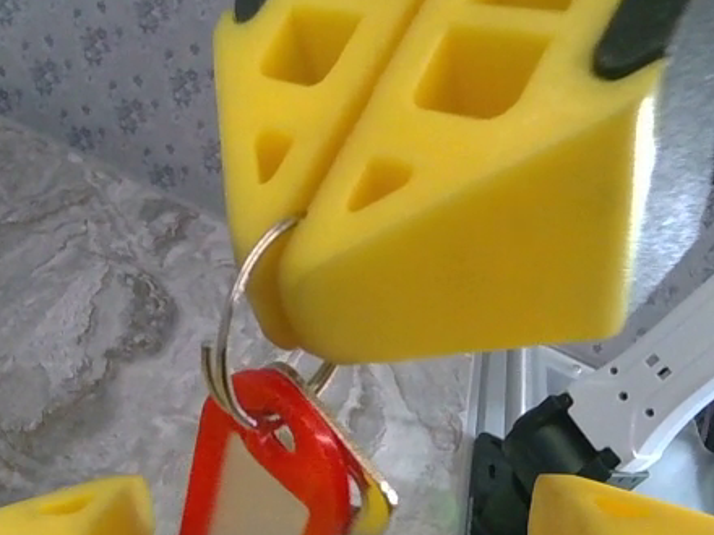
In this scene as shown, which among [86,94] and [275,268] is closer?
[275,268]

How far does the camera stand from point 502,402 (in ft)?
2.187

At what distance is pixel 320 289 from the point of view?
0.200ft

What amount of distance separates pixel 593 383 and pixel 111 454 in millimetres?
345

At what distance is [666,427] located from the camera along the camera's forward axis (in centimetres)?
41.4

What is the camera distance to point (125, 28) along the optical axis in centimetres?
71.2

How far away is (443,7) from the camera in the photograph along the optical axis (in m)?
0.066

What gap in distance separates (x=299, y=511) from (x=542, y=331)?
3.4 centimetres

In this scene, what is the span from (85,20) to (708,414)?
2.815 feet

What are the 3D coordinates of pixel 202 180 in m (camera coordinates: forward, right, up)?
(0.793, -0.195, 0.109)

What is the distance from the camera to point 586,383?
0.449 m

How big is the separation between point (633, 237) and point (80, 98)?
821mm

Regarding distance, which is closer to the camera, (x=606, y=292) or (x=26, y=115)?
(x=606, y=292)

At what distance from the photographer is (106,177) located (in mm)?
702

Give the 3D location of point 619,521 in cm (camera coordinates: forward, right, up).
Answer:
(7.5, 3.1, -3.0)

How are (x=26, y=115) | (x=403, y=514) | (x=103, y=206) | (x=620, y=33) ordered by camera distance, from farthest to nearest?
1. (x=26, y=115)
2. (x=103, y=206)
3. (x=403, y=514)
4. (x=620, y=33)

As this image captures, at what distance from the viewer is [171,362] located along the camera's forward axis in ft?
1.763
